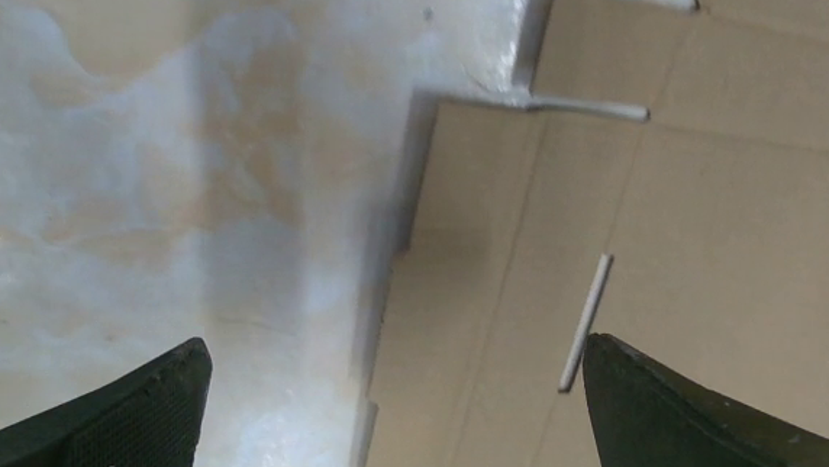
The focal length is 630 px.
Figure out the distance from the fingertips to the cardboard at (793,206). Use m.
0.137 m
